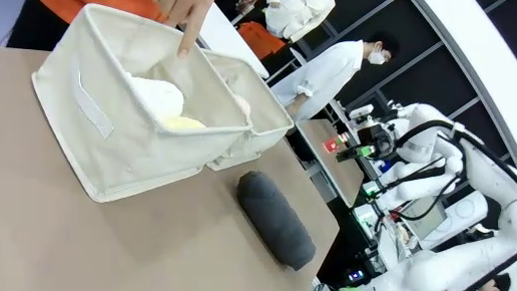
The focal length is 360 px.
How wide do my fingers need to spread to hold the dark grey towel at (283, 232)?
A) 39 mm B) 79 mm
B
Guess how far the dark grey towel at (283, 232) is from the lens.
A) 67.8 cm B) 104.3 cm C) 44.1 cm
A
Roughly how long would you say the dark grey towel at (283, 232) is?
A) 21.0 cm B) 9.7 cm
A
